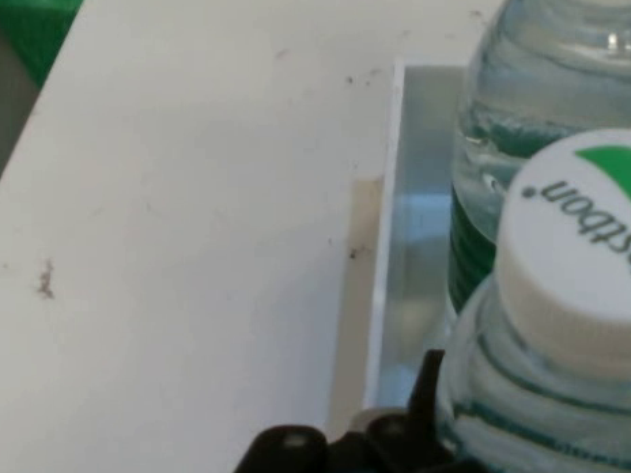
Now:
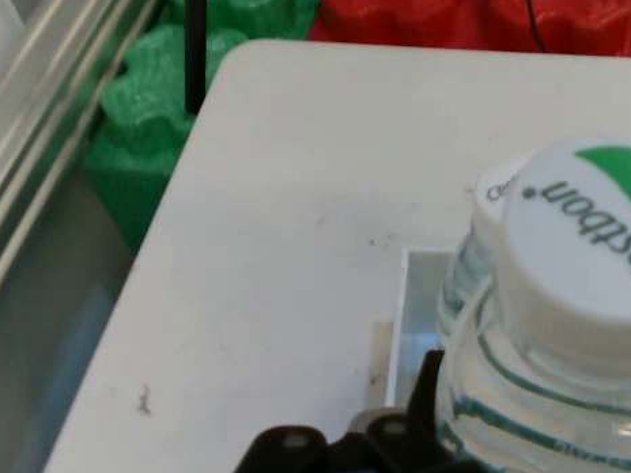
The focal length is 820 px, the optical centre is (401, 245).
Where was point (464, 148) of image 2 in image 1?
out of view
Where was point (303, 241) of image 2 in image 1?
[259, 78]
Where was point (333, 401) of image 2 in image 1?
[301, 281]
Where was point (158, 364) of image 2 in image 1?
[64, 235]
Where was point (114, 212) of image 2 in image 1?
[33, 67]
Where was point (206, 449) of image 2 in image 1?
[128, 343]
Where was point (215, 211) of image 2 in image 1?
[142, 40]
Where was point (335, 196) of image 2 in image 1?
[301, 21]
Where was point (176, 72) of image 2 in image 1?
out of view
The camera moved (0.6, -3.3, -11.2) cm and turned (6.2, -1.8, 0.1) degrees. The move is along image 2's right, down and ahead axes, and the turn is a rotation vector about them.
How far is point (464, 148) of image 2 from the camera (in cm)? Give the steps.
Same point in image 1: out of view, so can't triangulate
Estimated depth: about 53.8 cm
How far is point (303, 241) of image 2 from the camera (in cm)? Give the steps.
Same point in image 1: (259, 78)
Lens distortion: small
Without the rotation = (259, 78) rotated by (-6.2, 1.8, -0.1) degrees = (287, 170)
Parallax in y = 170 - 241 = -71 px
Pixels from centre = 170 - 245 = -75 px
Depth = (focal length * move down - pixels from centre * move ahead) / parallax = (820 * (-3.3) - (-75) * (-11.2)) / (-71) = (-2706 - 840) / (-71) = -3546 / (-71) = 49.9 cm
